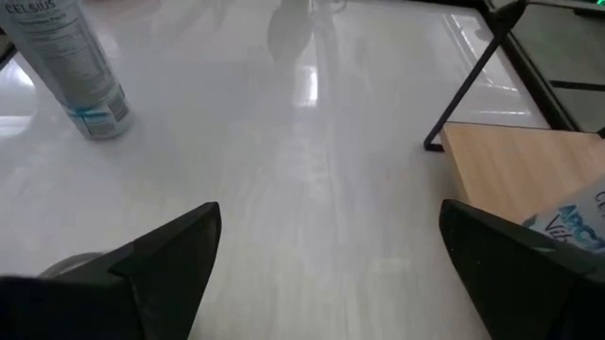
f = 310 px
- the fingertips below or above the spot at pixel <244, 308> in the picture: above
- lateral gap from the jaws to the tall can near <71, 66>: 20.5 centimetres left
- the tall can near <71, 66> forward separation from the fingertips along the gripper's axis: 17.2 centimetres
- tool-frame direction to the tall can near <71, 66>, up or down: up
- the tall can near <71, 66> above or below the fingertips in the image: above
